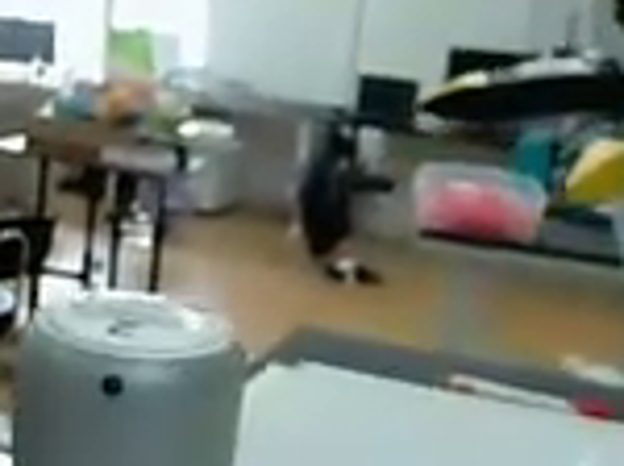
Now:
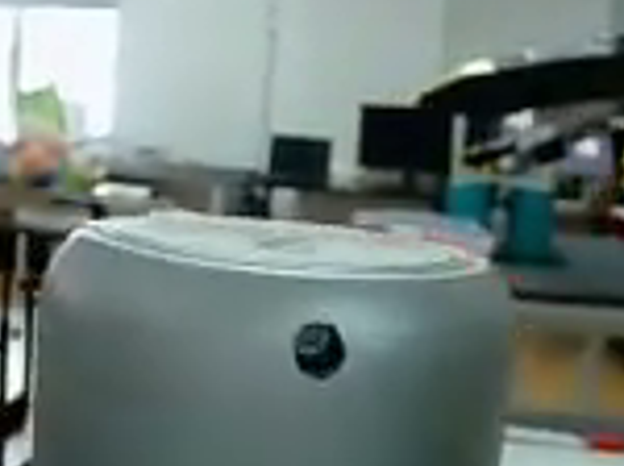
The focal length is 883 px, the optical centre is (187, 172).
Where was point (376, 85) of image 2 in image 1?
[465, 26]
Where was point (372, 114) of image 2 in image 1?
[459, 57]
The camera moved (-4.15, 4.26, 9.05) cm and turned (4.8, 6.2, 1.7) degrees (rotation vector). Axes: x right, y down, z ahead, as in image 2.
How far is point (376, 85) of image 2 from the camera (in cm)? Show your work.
Same point in image 1: (465, 26)
Lens distortion: too large to triangulate
Depth ≈ 457.3 cm
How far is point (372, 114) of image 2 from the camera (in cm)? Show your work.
Same point in image 1: (459, 57)
Lens distortion: too large to triangulate
Depth ≈ 447.2 cm
